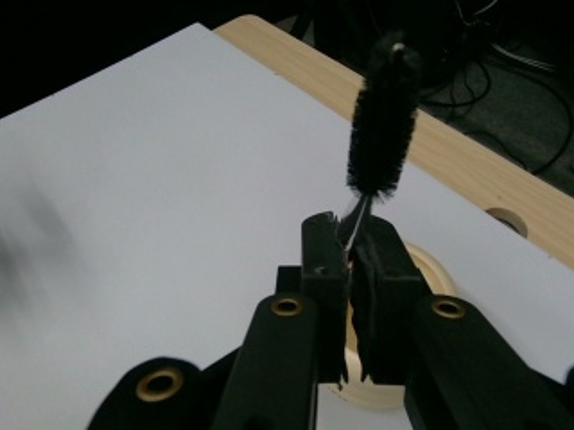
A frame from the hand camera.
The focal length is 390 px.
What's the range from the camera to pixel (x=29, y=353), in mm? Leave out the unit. 356
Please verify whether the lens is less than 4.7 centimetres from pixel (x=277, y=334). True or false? False.
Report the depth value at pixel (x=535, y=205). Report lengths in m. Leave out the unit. 0.407
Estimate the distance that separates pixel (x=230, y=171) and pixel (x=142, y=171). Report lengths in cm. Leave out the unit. 10.7
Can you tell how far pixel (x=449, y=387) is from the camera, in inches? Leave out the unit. 2.1
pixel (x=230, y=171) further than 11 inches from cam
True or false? True.
